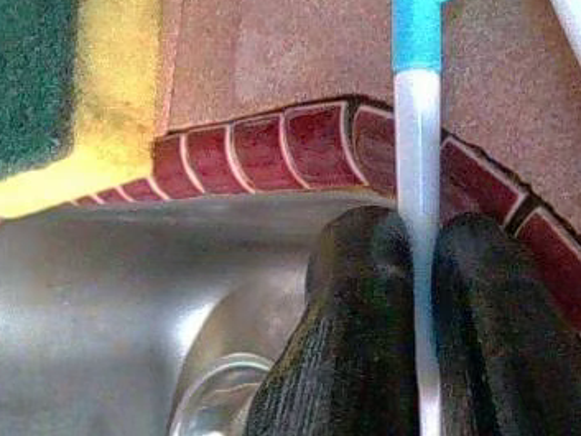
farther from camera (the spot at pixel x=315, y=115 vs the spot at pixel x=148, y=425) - the spot at pixel x=148, y=425
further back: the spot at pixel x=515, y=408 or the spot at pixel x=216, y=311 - the spot at pixel x=216, y=311
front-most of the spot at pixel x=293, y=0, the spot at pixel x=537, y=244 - the spot at pixel x=537, y=244
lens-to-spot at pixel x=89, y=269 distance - 332 millimetres
